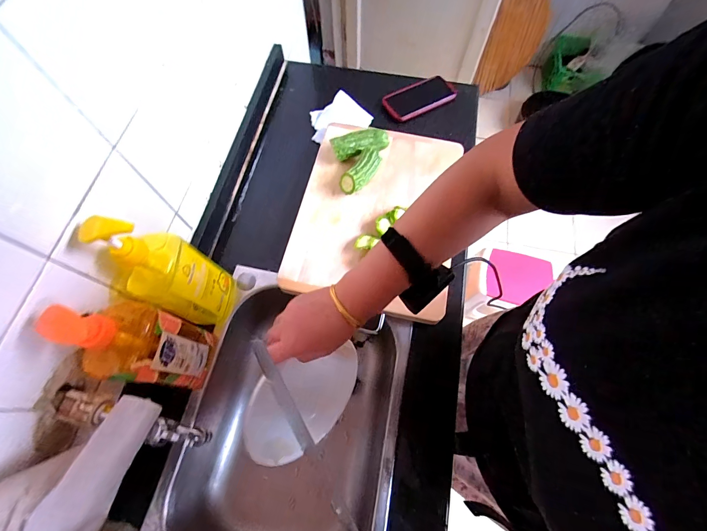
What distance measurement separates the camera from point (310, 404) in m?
0.525

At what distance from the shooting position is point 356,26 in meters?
2.033

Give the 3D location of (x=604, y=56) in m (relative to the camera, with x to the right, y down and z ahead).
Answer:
(1.368, -1.136, 1.790)

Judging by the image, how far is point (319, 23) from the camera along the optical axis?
2148mm

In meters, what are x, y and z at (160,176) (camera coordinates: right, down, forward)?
(-0.359, -0.165, 0.613)

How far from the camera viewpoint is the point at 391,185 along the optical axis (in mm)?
692

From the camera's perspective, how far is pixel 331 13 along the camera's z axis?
78.59 inches

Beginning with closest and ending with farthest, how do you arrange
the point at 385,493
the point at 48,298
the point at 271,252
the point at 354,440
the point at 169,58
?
1. the point at 48,298
2. the point at 385,493
3. the point at 169,58
4. the point at 354,440
5. the point at 271,252

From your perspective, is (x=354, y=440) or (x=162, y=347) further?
(x=354, y=440)

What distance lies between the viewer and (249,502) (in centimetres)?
58.0

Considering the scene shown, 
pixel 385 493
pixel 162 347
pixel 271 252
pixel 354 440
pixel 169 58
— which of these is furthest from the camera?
pixel 271 252

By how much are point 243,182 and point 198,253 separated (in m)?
0.275

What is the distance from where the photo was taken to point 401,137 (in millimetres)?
724

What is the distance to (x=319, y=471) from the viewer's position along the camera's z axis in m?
0.630

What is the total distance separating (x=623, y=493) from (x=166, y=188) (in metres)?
0.716

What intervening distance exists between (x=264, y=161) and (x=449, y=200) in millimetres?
535

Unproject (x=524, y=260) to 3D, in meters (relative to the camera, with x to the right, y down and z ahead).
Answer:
(0.639, -0.020, 1.229)

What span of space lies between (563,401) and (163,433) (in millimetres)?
389

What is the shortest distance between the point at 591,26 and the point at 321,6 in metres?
1.554

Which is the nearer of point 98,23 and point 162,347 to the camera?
point 162,347

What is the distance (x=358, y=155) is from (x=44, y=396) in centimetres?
61.0

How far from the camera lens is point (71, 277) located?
15.32 inches

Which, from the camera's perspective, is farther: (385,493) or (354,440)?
(354,440)
